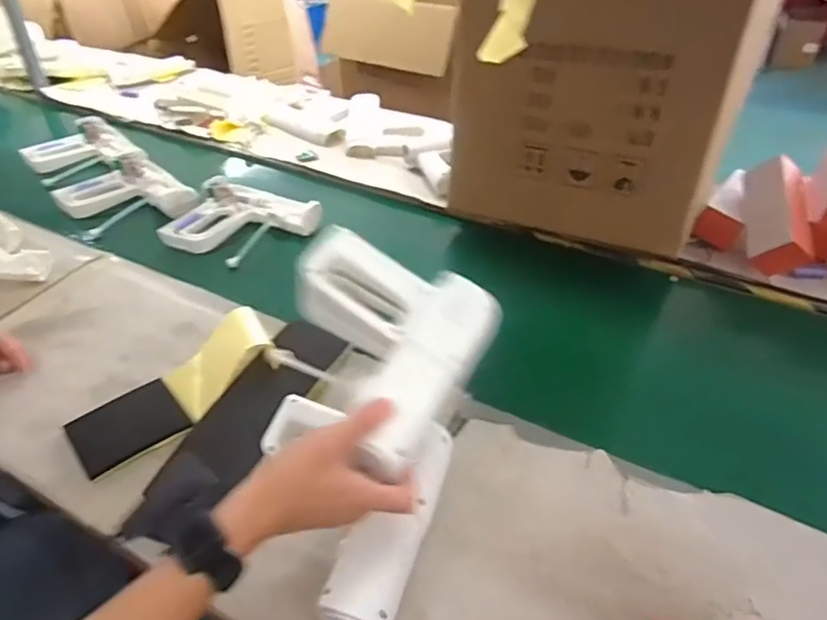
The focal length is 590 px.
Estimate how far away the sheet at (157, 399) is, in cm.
69.6
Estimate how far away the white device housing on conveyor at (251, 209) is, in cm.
98.0
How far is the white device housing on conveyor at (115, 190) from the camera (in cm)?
104.7
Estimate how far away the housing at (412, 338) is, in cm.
53.9
